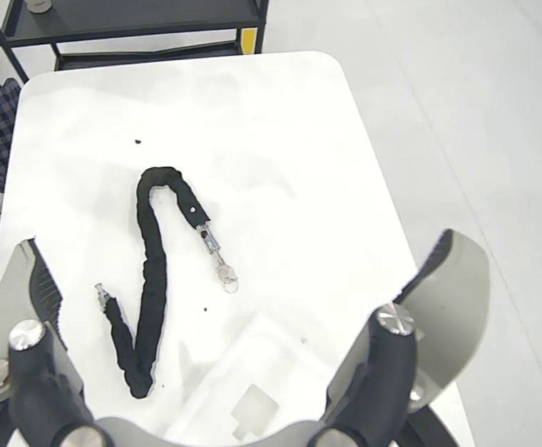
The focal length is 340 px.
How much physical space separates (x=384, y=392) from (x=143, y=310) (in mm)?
403

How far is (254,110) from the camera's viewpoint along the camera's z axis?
0.602 m

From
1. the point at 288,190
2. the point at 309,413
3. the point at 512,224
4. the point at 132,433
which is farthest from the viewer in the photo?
the point at 512,224

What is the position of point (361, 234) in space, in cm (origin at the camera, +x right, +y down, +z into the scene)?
(13.0, 1.7, 52.7)

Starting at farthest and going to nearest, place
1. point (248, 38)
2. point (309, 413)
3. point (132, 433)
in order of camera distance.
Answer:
point (248, 38)
point (309, 413)
point (132, 433)

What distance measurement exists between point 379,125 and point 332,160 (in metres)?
0.998

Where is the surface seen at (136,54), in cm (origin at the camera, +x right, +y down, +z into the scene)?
(-56.8, -71.1, 134.6)

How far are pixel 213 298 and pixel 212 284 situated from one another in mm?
20

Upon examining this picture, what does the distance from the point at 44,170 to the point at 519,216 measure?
155.7 cm

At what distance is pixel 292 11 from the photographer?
1731mm

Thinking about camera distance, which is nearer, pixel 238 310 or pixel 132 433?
pixel 132 433

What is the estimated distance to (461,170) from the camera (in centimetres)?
142.0

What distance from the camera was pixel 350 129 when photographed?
614mm

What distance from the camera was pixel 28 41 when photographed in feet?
2.923

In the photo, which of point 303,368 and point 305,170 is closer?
point 303,368

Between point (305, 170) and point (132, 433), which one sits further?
point (305, 170)

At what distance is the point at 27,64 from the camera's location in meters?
1.357

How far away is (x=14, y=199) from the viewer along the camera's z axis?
466 millimetres

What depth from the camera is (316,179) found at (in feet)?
1.830

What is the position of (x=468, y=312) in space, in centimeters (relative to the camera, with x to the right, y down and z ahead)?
(4.6, 2.1, 8.5)

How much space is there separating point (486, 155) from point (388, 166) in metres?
0.439

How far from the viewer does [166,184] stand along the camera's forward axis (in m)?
0.506

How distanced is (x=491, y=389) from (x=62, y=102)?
136.0 cm
